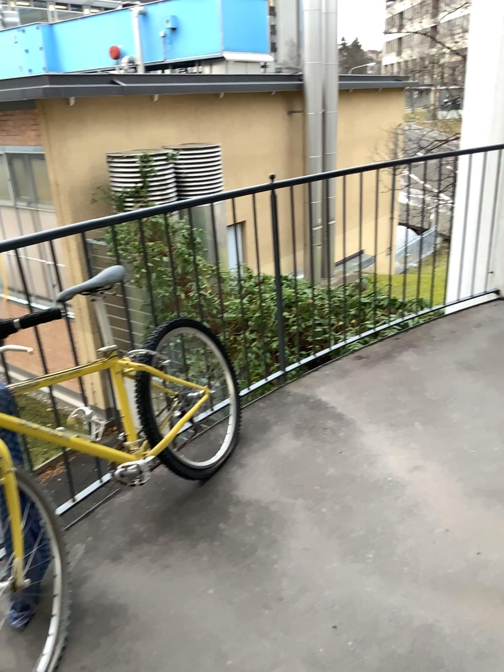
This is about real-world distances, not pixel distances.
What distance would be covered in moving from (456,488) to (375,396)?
28.7 inches

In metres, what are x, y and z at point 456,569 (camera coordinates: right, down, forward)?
(0.63, 0.74, 1.71)

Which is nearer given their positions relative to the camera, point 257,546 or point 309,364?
point 257,546

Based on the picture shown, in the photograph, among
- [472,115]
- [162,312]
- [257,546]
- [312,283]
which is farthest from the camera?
[472,115]

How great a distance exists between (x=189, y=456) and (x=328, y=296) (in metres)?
1.26

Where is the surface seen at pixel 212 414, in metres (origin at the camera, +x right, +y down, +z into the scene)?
(-0.17, 0.37, 2.42)

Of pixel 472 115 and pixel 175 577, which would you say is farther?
pixel 472 115

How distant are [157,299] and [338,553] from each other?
1156mm

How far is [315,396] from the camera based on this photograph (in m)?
2.75

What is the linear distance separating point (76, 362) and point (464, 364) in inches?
80.6

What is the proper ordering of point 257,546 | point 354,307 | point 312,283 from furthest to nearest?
point 354,307
point 312,283
point 257,546

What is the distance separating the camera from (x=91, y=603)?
164 cm

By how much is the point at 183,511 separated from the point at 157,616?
0.44 metres

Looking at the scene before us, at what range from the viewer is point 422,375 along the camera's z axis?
289 cm

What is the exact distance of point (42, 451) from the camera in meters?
1.62

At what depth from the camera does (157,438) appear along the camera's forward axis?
2.03 meters

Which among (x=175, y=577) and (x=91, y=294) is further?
(x=91, y=294)

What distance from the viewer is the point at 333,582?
1.68 meters

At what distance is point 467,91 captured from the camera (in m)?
4.07

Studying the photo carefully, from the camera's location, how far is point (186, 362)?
2314 mm

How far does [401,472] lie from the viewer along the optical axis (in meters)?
2.16

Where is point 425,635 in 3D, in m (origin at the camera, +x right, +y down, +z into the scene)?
(0.47, 0.83, 1.51)

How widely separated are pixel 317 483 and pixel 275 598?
560 mm
